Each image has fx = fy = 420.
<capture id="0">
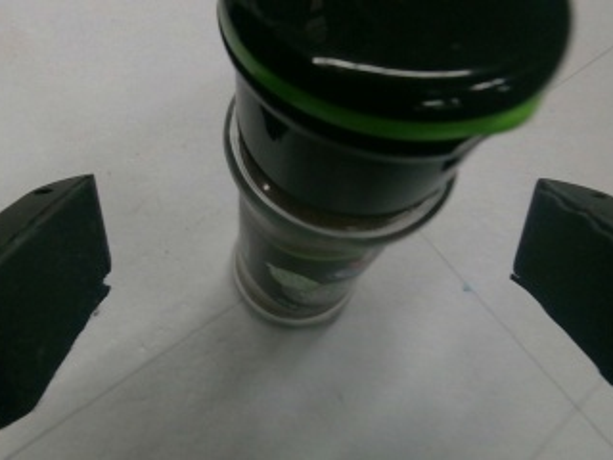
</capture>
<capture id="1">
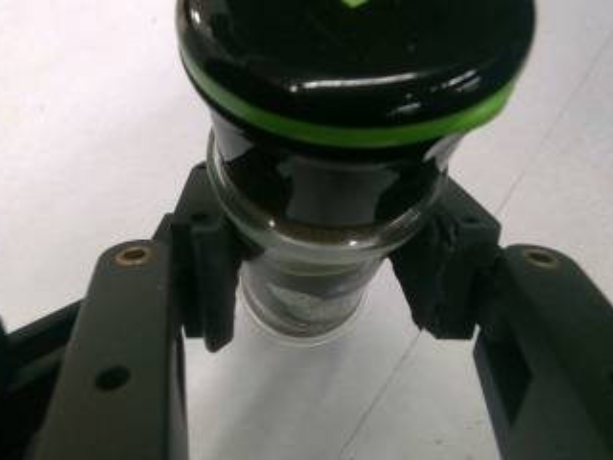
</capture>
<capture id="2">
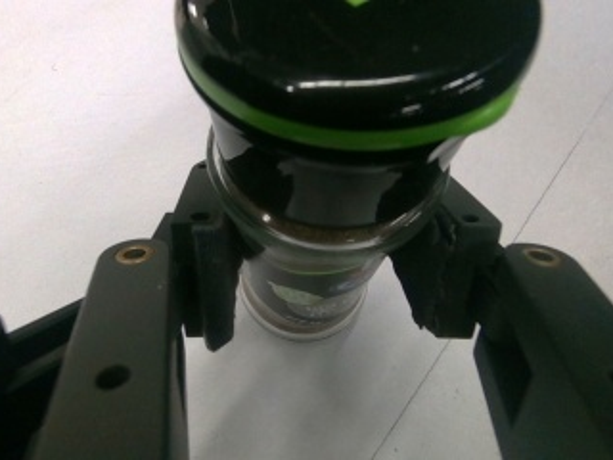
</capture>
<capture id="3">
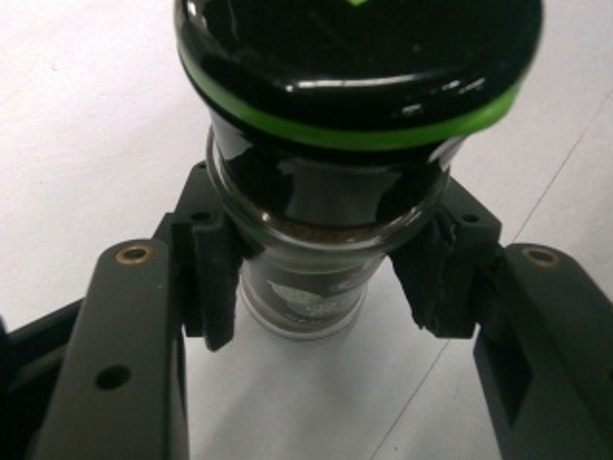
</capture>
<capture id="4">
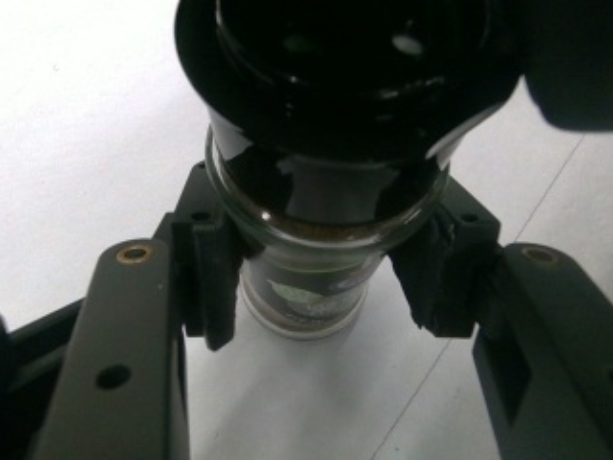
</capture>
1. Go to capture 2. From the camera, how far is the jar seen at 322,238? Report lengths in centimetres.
Depth: 5.8 cm.
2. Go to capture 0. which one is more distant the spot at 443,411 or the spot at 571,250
The spot at 443,411 is the farther one.
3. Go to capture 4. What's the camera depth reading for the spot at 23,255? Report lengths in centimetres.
The depth is 14.0 cm.
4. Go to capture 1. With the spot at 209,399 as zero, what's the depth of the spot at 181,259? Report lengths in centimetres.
My estimate is -6.6 cm.
